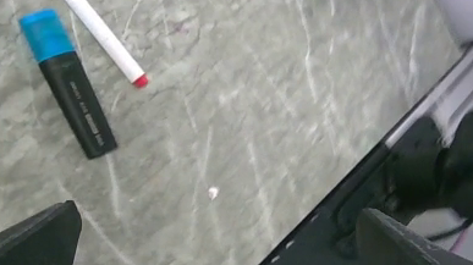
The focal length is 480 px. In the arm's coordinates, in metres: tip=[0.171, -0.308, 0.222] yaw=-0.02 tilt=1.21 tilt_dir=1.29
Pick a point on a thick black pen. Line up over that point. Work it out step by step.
Thick black pen: pixel (60, 65)
Where the gripper would land: (53, 249)
Error right in the image ~ -0.012 m
Error up in the image ~ 0.122 m
Image right, in the arm's axes = (cos(yaw), sin(yaw)) = (cos(-0.02), sin(-0.02)) = (1.000, -0.020)
Image up, in the arm's axes = (-sin(yaw), cos(yaw)) = (0.020, 1.000)
Move = error right * image right + error up * image up = -0.012 * (1.000, -0.020) + 0.122 * (0.020, 1.000) = (-0.010, 0.122) m
Target = tip + move = (0.171, -0.308) + (-0.010, 0.122) = (0.161, -0.186) m
Distance to move = sqrt((-0.010)**2 + 0.122**2) = 0.122 m
Lined up before moving (within 0.02 m)? 0.122 >= 0.02, so no
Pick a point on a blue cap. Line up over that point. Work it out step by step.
Blue cap: pixel (44, 29)
Where the gripper would land: (53, 249)
Error right in the image ~ -0.026 m
Error up in the image ~ 0.144 m
Image right, in the arm's axes = (cos(yaw), sin(yaw)) = (cos(-0.02), sin(-0.02)) = (1.000, -0.020)
Image up, in the arm's axes = (-sin(yaw), cos(yaw)) = (0.020, 1.000)
Move = error right * image right + error up * image up = -0.026 * (1.000, -0.020) + 0.144 * (0.020, 1.000) = (-0.023, 0.145) m
Target = tip + move = (0.171, -0.308) + (-0.023, 0.145) = (0.148, -0.163) m
Distance to move = sqrt((-0.023)**2 + 0.145**2) = 0.147 m
Lined up before moving (within 0.02 m)? 0.147 >= 0.02, so no
